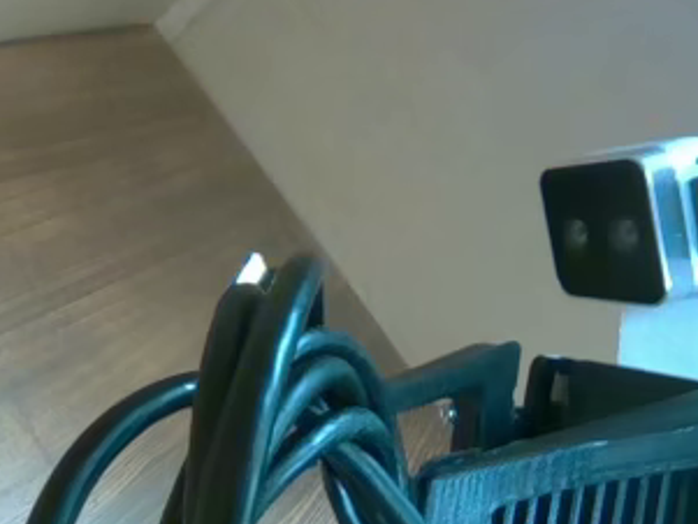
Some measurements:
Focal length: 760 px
Operator: Is it more than 2 in from the camera to pixel (367,457)? Reply YES or NO.
Robot: YES.
Operator: Does pixel (202,520) sit beyond the 7.8 in mark from the camera? Reply YES or NO.
Robot: NO.
Operator: Let me check the distance from pixel (536,258) to pixel (682,144). Report lengths in inches.
Robot: 24.1
Operator: i need the depth for pixel (536,258)
Report lengths in inches.
Robot: 32.3
Operator: Now determine: pixel (682,144) or pixel (49,372), which is farther from the camera?
Robot: pixel (49,372)
